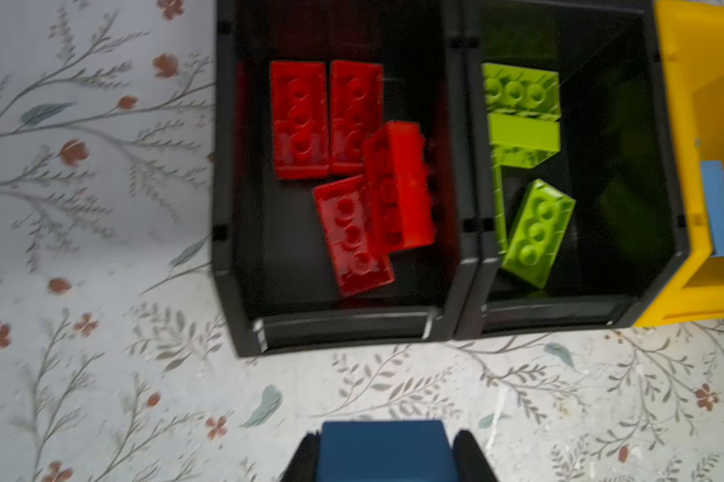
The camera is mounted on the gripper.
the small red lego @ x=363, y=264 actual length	64 mm.
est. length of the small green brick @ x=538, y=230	64 mm.
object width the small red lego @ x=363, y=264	27 mm.
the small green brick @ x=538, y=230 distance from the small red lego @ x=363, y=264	123 mm.
